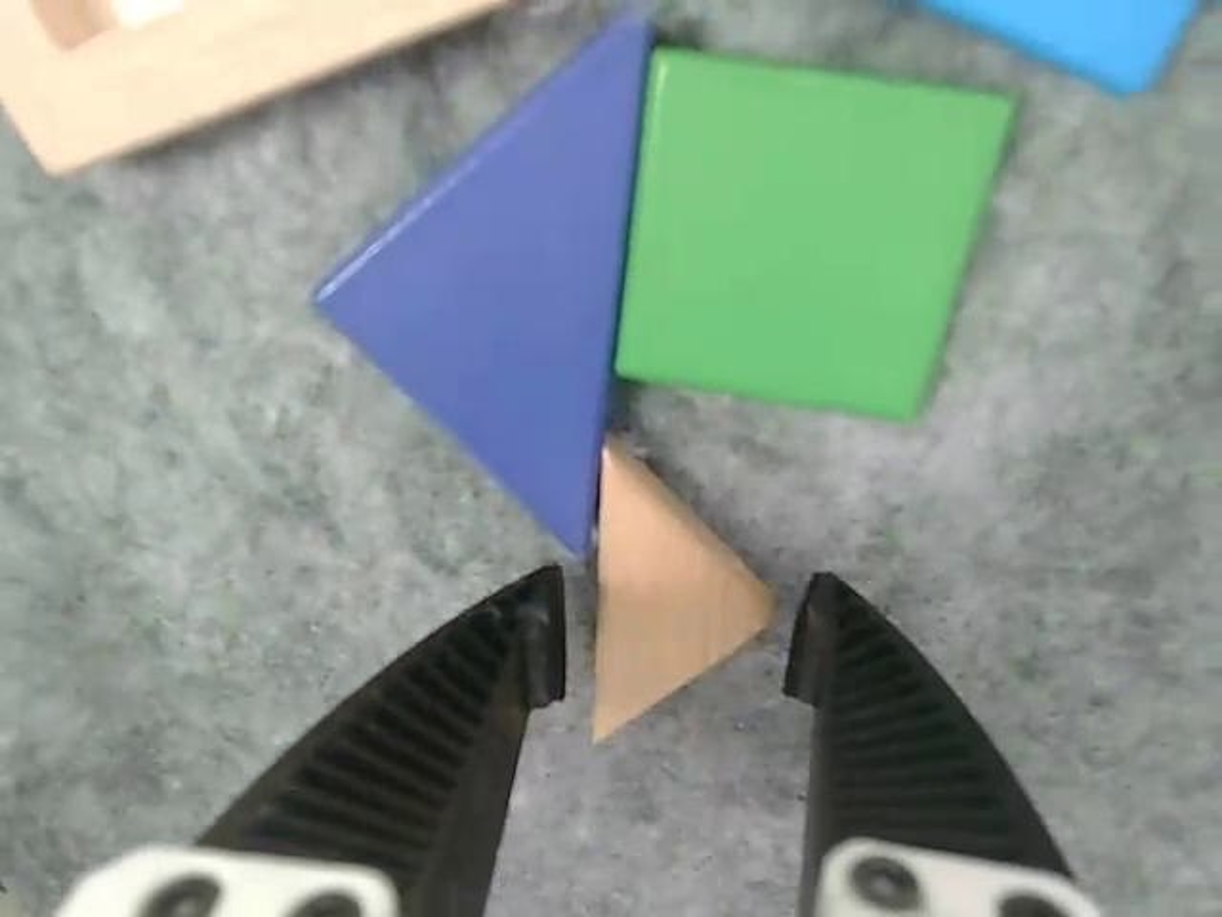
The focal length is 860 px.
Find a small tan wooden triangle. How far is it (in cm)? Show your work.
Position in the image: (659, 574)
Opposite edges: (598, 591), (771, 596)
Apparent span = √((771 − 598)² + (596 − 591)²) = 173 px
Actual span ≈ 2.3 cm
Distance = focal length × actual span / apparent span = 860 × 2.3 / 173 = 11.4 cm
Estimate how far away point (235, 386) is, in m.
0.11
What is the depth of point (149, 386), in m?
0.12
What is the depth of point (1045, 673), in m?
0.12
